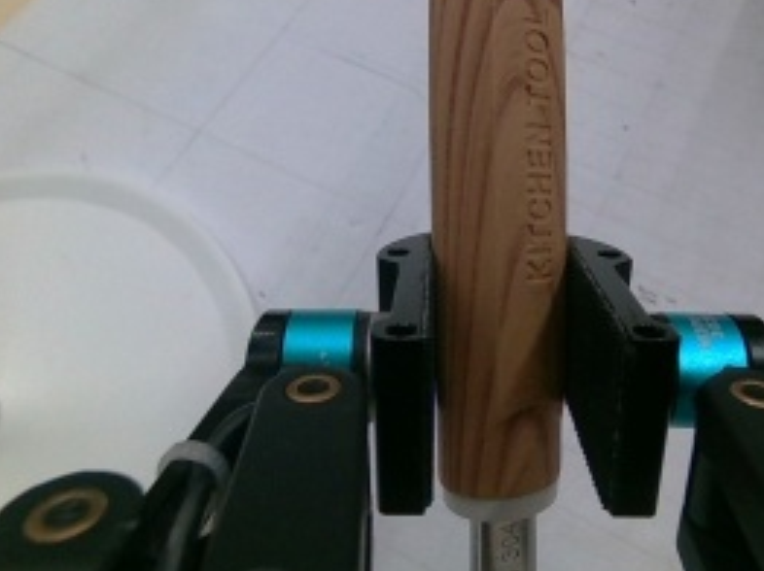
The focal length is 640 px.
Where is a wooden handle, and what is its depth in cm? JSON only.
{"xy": [494, 7], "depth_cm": 8.3}
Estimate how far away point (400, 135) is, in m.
0.292
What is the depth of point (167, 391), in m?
0.231
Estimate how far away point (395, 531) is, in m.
0.220
